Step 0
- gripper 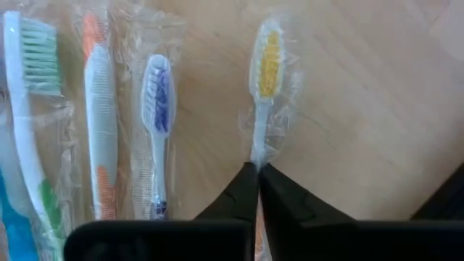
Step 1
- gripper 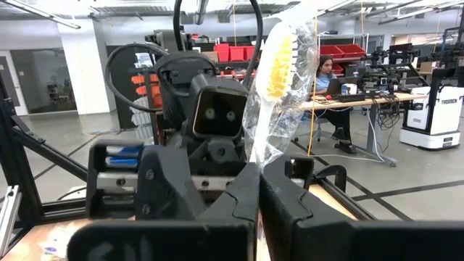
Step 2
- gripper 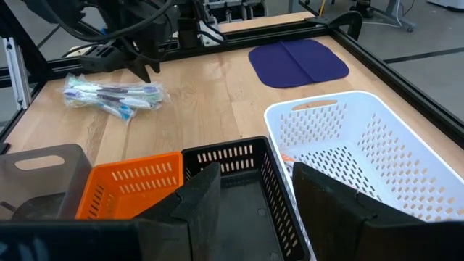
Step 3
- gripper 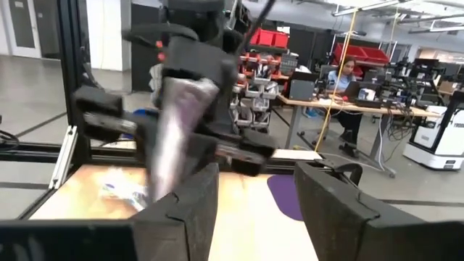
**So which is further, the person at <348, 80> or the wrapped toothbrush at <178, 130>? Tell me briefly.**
I'd go with the person.

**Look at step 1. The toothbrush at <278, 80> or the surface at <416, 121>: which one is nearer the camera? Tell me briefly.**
The toothbrush at <278, 80> is nearer the lens.

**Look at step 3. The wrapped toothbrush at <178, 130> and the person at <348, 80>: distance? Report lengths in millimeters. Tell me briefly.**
Straight line: 3114 mm.

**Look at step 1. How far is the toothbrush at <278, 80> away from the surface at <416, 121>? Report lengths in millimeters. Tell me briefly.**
3731 mm

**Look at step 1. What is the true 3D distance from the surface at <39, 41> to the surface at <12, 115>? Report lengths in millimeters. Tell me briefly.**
It comes to 5572 mm.

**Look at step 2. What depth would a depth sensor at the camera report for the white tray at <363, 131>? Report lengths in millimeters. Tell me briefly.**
321 mm from the camera.

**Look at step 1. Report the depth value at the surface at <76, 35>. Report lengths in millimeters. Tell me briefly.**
The camera is 4620 mm from the surface at <76, 35>.

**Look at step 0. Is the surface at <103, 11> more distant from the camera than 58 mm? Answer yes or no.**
yes

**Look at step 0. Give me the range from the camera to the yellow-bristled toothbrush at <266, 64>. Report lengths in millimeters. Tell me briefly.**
Looks like 89 mm.

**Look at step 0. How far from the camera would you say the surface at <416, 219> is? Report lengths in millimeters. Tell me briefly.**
Estimated at 106 mm.

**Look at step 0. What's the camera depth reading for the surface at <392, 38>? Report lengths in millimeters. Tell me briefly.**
I'd say 94 mm.

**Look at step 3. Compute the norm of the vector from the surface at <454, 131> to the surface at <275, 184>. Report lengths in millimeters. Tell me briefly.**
That's roughly 3371 mm.

